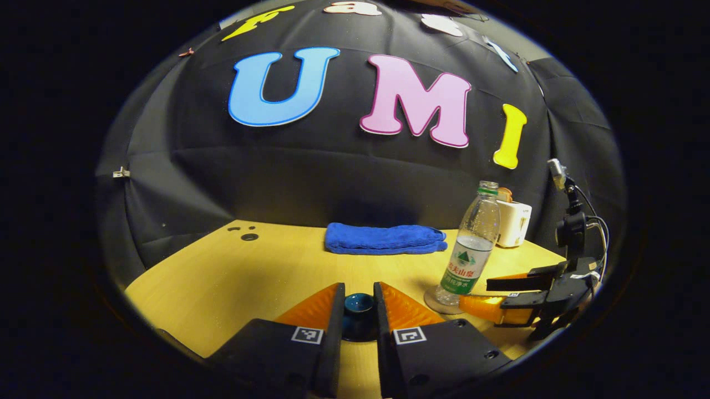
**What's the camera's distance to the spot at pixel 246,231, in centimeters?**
approx. 48.8 cm

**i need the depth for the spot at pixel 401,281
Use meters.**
approx. 0.306 m

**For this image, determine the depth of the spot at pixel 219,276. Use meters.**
approx. 0.235 m

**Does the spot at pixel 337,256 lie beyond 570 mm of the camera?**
nope

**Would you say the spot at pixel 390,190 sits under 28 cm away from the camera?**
nope

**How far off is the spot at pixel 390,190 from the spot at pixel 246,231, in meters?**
approx. 0.484 m

